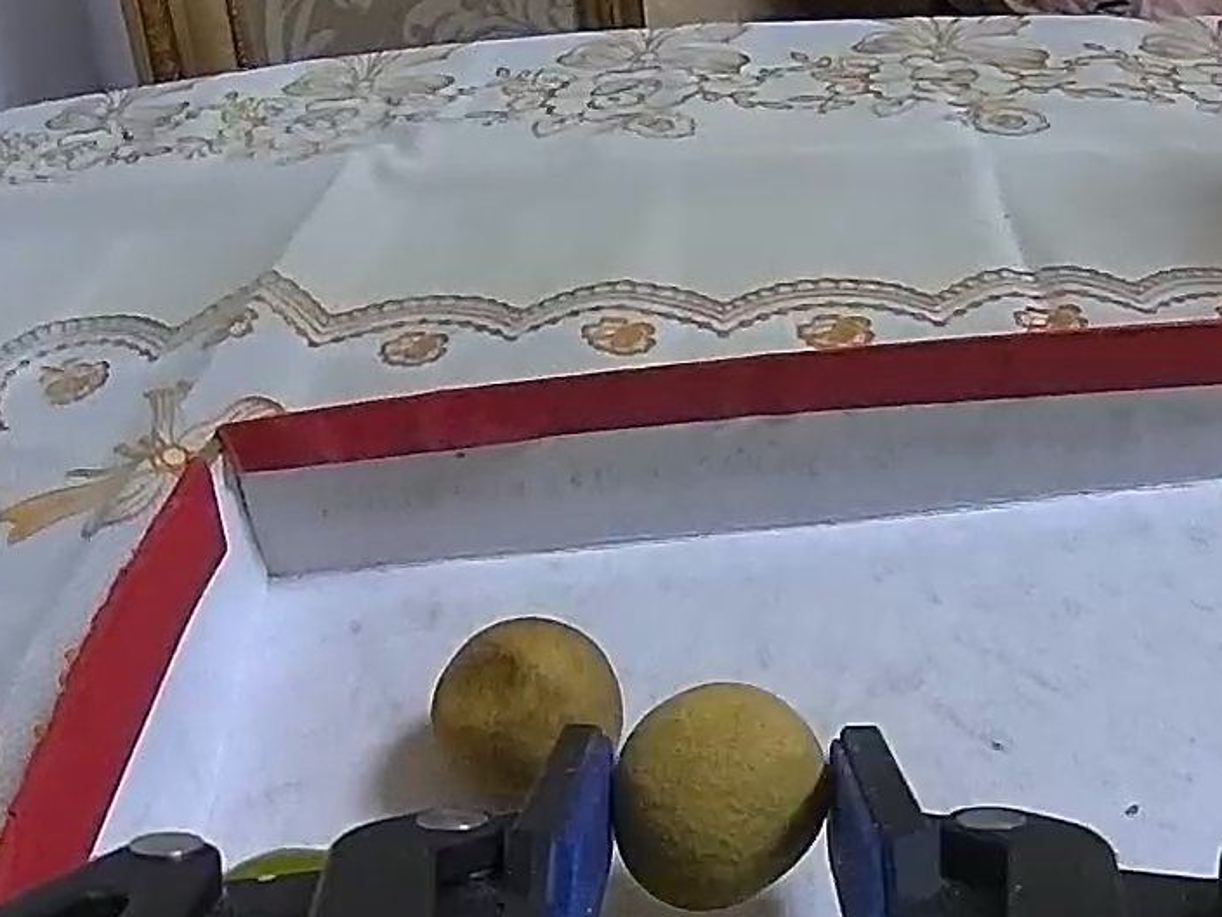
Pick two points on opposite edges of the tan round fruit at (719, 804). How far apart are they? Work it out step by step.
True size ≈ 2.6 cm
Endpoints: (719, 683), (719, 907)
Apparent size = 907 − 683 = 224 px
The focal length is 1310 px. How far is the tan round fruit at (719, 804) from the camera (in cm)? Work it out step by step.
Depth = focal length × true size ÷ apparent size = 1310 × 2.6 ÷ 224 = 15.2 cm
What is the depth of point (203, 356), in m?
0.324
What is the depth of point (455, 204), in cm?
39.4
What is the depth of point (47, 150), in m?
0.494
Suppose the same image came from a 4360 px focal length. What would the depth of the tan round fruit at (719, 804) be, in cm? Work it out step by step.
Depth = focal length × true size ÷ apparent size = 4360 × 2.6 ÷ 224 = 50.6 cm
